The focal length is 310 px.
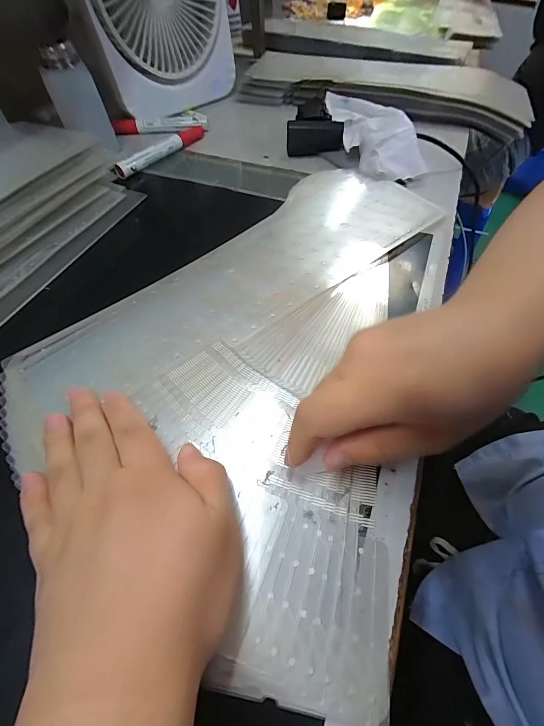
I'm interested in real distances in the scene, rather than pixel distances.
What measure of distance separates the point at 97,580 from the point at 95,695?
3.9 cm

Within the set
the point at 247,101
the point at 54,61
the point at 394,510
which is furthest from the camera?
the point at 247,101

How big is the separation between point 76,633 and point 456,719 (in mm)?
346

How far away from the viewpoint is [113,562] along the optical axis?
0.411 feet

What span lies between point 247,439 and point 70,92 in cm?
45.3

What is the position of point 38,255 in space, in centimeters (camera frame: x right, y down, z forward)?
(-21.5, -9.8, 29.2)

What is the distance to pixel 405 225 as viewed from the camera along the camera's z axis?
31.0cm

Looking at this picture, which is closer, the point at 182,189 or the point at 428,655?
the point at 428,655

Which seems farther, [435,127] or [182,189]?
[435,127]

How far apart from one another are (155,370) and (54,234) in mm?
194

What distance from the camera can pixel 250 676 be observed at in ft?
0.450

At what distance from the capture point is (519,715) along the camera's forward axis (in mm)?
231

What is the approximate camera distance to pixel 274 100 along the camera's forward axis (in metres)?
0.498

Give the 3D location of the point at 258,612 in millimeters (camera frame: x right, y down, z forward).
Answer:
(-7, 124, 148)

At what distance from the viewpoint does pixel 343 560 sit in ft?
0.527

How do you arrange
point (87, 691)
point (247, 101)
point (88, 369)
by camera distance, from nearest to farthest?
point (87, 691), point (88, 369), point (247, 101)

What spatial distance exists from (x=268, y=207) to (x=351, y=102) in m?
0.199

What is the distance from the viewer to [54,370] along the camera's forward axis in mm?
231

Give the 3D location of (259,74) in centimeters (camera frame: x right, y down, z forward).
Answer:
(-1.9, -44.3, 49.0)

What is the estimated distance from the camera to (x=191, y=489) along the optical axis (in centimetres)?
15.6

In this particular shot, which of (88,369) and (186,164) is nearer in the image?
(88,369)

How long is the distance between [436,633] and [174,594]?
12.72 inches

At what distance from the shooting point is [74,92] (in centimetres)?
37.2
